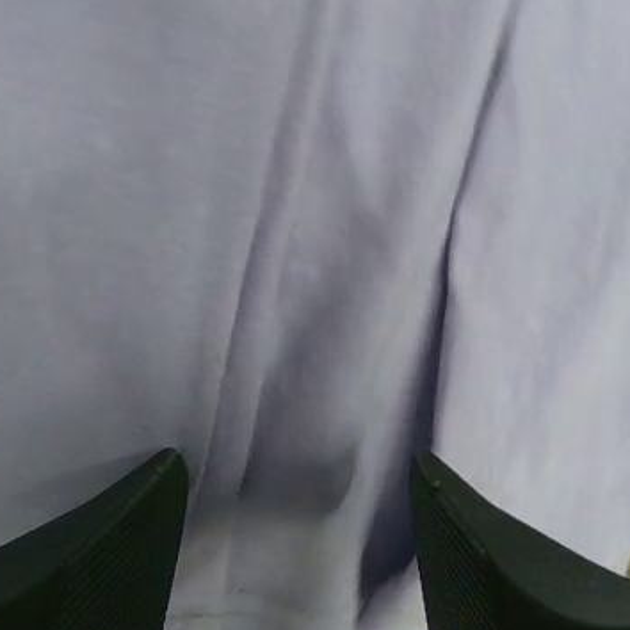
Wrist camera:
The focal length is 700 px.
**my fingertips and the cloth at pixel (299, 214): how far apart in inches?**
roughly 2.1 inches

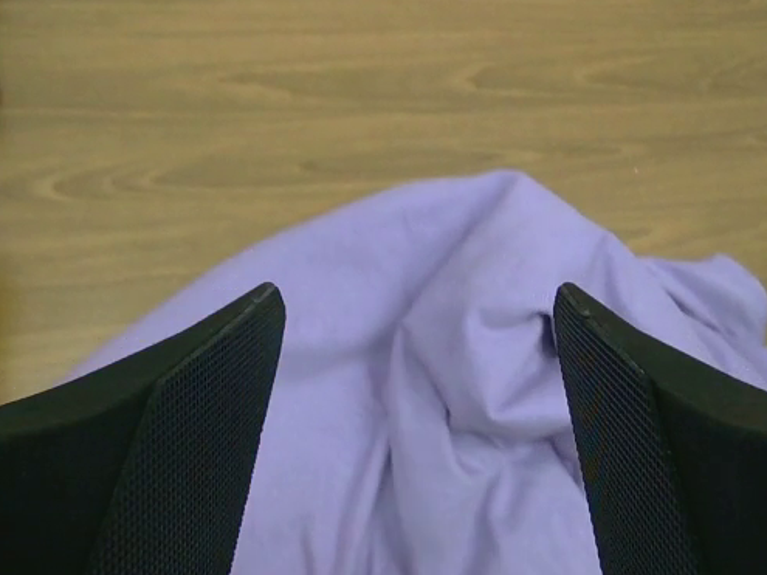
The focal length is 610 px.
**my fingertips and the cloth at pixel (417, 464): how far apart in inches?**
roughly 9.7 inches

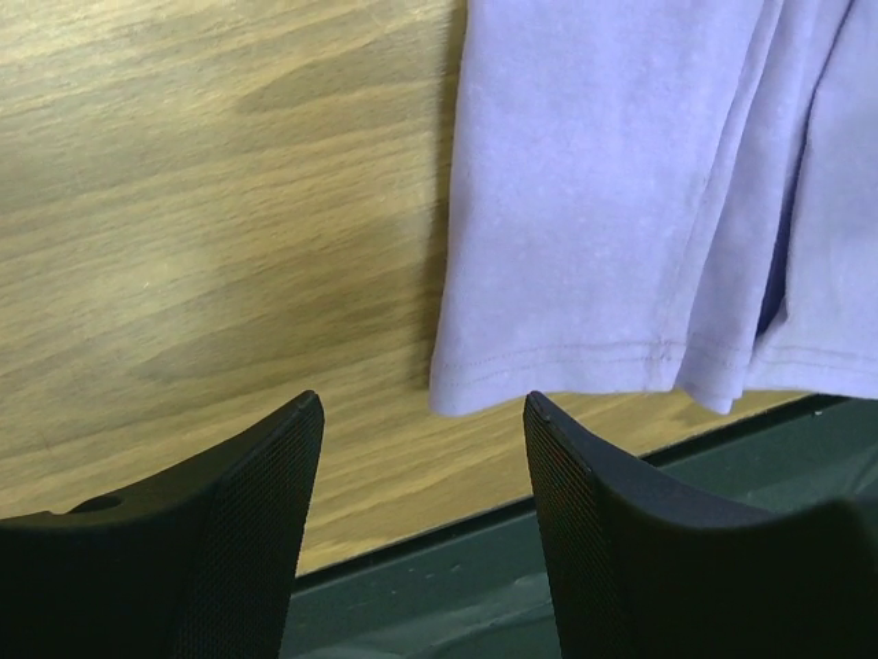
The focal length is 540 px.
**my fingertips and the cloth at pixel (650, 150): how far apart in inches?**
roughly 4.5 inches

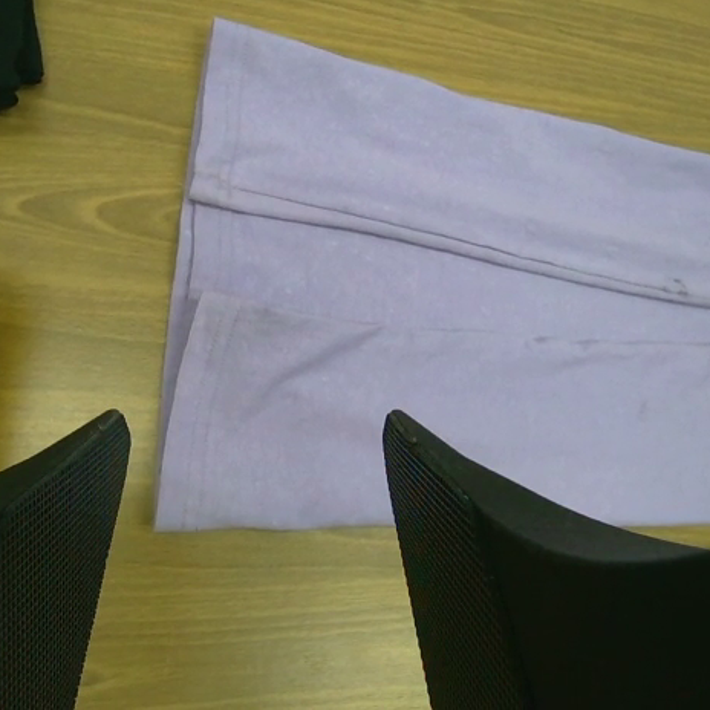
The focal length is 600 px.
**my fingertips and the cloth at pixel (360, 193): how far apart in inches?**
roughly 8.6 inches

